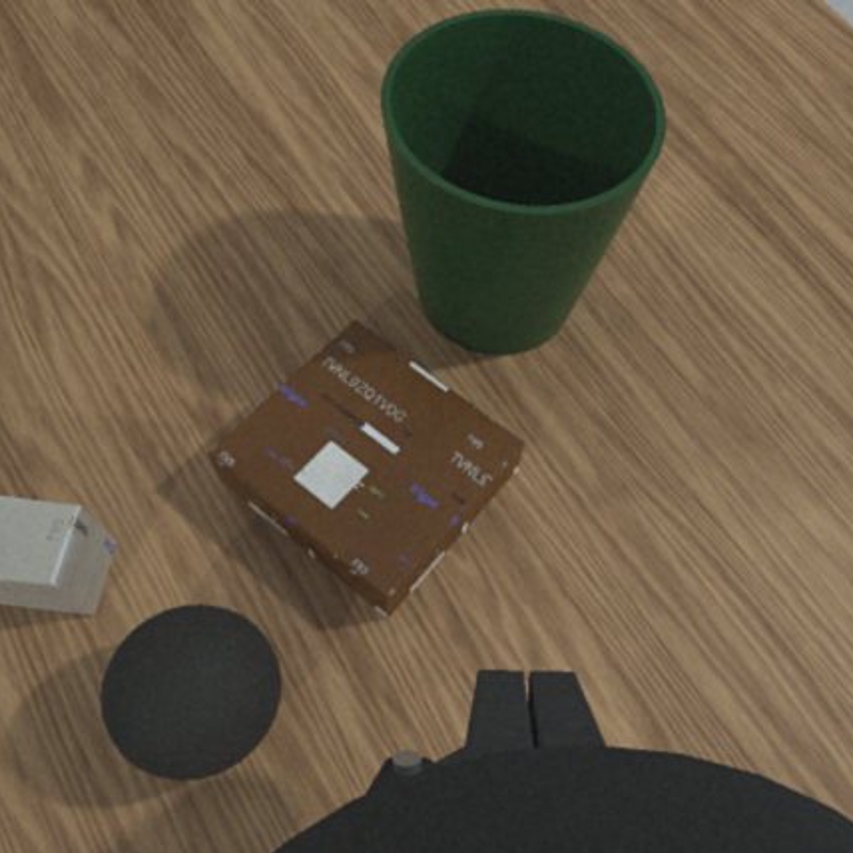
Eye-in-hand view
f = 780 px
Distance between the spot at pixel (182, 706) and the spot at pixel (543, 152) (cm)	20.3 centimeters
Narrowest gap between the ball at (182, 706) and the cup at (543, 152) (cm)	11.3 centimeters
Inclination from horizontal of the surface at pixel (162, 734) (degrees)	37°
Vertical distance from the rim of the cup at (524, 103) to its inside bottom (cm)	7.4 centimeters
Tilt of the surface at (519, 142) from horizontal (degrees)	82°
